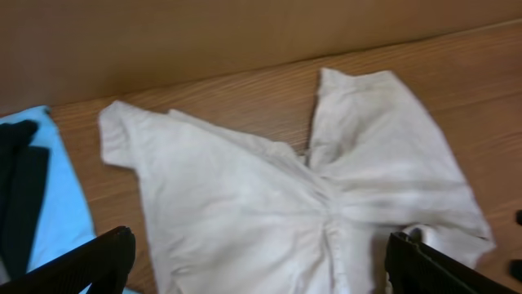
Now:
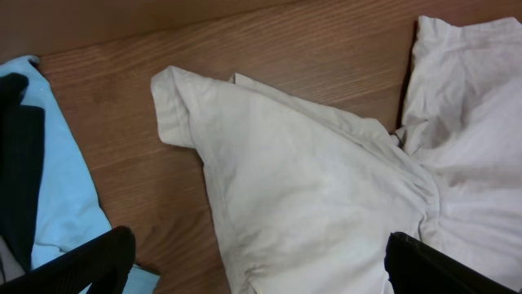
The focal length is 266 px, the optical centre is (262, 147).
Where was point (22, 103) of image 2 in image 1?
[31, 144]
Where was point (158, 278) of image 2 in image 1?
out of view
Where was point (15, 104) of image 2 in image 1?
[25, 145]
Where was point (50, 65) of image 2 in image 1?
[60, 113]
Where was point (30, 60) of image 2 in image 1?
[45, 109]
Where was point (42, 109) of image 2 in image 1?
[49, 150]
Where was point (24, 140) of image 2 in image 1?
[32, 175]
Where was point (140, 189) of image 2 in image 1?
[131, 218]
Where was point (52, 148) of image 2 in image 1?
[55, 182]
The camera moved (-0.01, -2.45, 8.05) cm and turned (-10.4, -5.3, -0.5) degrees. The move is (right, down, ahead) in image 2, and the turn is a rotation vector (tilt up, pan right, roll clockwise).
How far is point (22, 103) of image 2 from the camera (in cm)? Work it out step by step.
Match in image 1: (31, 144)
Lens distortion: small
With the camera's turn undone = (31, 144) rotated by (10.4, 5.3, 0.5) degrees = (68, 95)
Disparity in x = 68 - 22 = 46 px
Pixels from centre = 68 - 262 = -194 px
Depth = (focal length * move right - pixels from centre * move ahead) / disparity = (266 * (-0.01) - (-194) * 8.05) / 46 = (-2.66 - (-1561.7)) / 46 = 1559.04 / 46 = 33.9 cm
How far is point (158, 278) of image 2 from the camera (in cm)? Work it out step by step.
Match in image 1: out of view, so can't triangulate
Depth ~ 32.6 cm
